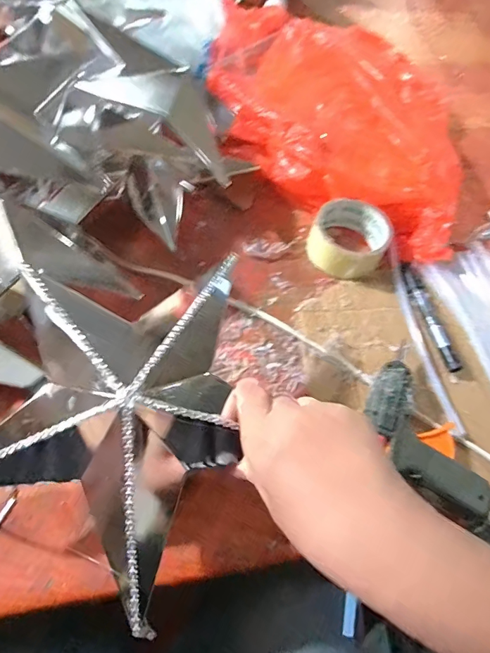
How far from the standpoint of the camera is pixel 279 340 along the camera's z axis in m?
0.415

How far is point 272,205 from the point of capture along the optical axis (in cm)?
51.3

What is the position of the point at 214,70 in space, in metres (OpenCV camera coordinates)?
(-0.042, -0.356, 0.566)

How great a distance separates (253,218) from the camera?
1.669 feet

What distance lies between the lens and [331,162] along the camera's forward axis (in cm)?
48.5

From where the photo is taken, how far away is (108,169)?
0.435 m

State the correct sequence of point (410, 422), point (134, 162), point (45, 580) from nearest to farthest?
1. point (45, 580)
2. point (410, 422)
3. point (134, 162)

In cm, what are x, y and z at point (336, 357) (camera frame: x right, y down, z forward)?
(8.9, 3.0, 39.6)

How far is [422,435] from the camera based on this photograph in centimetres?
35.8

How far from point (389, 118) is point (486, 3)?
631 mm

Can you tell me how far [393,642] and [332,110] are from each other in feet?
1.816

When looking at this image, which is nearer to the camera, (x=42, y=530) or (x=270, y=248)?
(x=42, y=530)

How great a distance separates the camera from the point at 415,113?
520 mm

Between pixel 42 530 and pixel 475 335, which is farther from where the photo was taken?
pixel 475 335

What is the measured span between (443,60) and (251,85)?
41.0 centimetres

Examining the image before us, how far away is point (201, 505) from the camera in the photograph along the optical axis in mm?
330

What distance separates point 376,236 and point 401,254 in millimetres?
37

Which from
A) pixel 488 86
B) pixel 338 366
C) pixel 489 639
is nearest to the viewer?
pixel 489 639

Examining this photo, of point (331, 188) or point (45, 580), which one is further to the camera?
point (331, 188)

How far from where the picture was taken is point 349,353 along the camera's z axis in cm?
41.0

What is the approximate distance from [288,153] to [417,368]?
0.289 metres

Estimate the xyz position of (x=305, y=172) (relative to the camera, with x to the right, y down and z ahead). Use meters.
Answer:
(0.071, -0.183, 0.482)

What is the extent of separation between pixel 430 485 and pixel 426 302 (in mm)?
187
